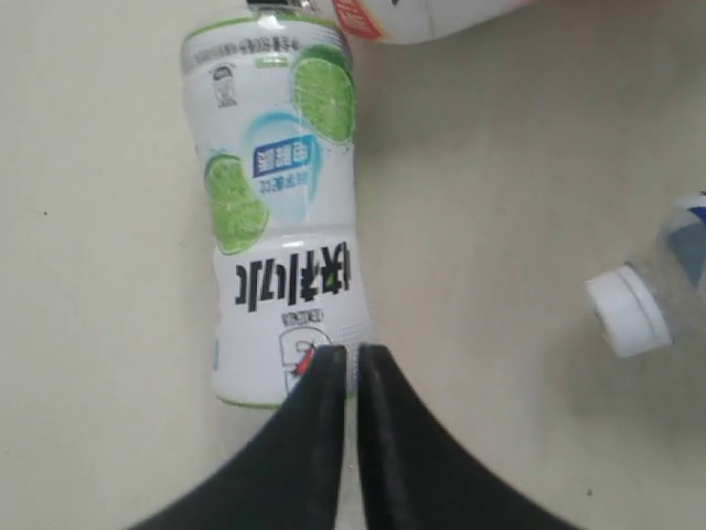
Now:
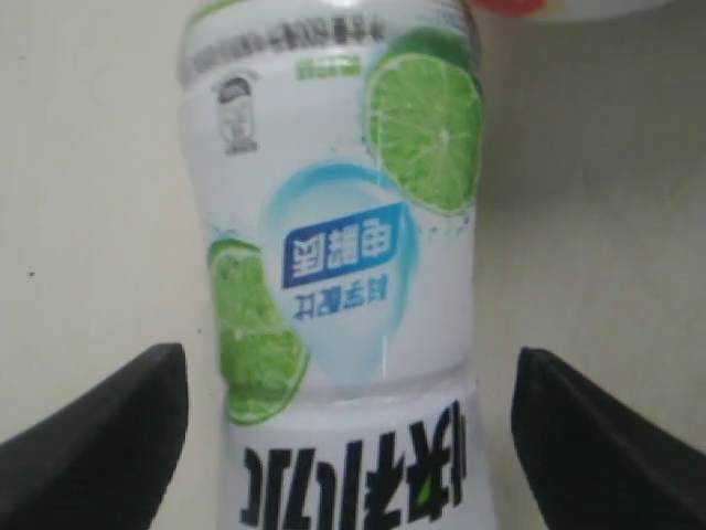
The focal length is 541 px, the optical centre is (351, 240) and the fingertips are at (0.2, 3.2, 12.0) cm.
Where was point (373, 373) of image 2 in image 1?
[302, 221]
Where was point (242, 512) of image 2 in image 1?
[236, 299]
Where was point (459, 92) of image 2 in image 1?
[339, 79]
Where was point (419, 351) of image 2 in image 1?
[325, 212]
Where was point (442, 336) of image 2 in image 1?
[336, 206]
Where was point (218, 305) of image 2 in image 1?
[214, 194]
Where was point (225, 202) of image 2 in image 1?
[218, 134]
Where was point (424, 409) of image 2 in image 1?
[328, 241]
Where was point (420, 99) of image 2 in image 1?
[319, 81]
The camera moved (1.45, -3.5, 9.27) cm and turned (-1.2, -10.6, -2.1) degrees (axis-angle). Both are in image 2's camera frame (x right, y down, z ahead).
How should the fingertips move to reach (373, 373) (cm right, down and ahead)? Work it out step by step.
In image 1: (302, 221)
Lens distortion: small
With the camera's turn undone = (302, 221) rotated by (1.2, 10.6, 2.1) degrees = (403, 210)
Shift in y = 210 - 373 = -163 px
Pixels from centre = 210 - 240 = -30 px
Depth = (focal length * move down - pixels from centre * move ahead) / shift = (541 * (-3.5) - (-30) * 9.27) / (-163) = (-1893.5 - (-278.1)) / (-163) = -1615.4 / (-163) = 9.9 cm
Right of the camera = (x - centre x) * depth / focal length = (373 - 351) * 9.9 / 541 = 0.4 cm
Down from the camera = (y - centre y) * depth / focal length = (373 - 240) * 9.9 / 541 = 2.4 cm
From the fingertips = (right, down, depth) - fingertips = (0.4, 2.4, 9.9) - (0.2, 3.2, 12.0) = (0.2, -0.8, -2.1) cm
Between the fingers? maybe
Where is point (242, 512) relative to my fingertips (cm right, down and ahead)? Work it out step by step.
In image 1: (236, 299)
Lens distortion: small
With the camera's turn undone = (236, 299) rotated by (1.2, 10.6, 2.1) degrees = (336, 284)
Shift in y = 284 - 512 = -228 px
Pixels from centre = 284 - 240 = 44 px
Depth = (focal length * move down - pixels from centre * move ahead) / shift = (541 * (-3.5) - 44 * 9.27) / (-228) = (-1893.5 - 407.88) / (-228) = -2301.38 / (-228) = 10.1 cm
Right of the camera = (x - centre x) * depth / focal length = (242 - 351) * 10.1 / 541 = -2.0 cm
Down from the camera = (y - centre y) * depth / focal length = (512 - 240) * 10.1 / 541 = 5.1 cm
From the fingertips = (right, down, depth) - fingertips = (-2.0, 5.1, 10.1) - (0.2, 3.2, 12.0) = (-2.2, 1.9, -1.9) cm
Between the fingers? maybe
